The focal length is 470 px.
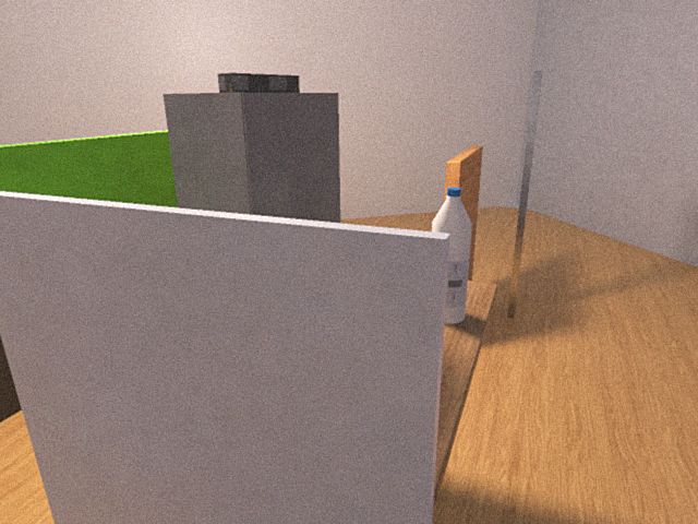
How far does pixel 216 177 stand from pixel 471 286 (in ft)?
2.51

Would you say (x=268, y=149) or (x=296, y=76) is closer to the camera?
(x=268, y=149)

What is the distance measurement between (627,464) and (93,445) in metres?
1.63

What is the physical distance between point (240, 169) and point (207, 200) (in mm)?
116

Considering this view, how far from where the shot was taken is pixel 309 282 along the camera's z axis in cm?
49.8

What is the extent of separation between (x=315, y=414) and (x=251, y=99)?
0.57 meters

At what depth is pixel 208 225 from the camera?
0.53m

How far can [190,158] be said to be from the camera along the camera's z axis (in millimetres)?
932

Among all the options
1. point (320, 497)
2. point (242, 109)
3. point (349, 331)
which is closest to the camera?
point (349, 331)

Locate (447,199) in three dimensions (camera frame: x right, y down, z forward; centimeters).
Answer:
(22.0, -14.0, 104.8)

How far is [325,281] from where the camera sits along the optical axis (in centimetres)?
49.0

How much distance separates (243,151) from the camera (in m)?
0.86

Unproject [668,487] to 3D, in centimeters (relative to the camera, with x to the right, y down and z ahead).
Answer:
(101.0, 71.3, 148.9)

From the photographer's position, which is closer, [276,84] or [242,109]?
[242,109]

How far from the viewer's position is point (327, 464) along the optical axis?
0.57 meters

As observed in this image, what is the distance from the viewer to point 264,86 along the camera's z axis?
968mm

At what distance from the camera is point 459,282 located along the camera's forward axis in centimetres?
107.6
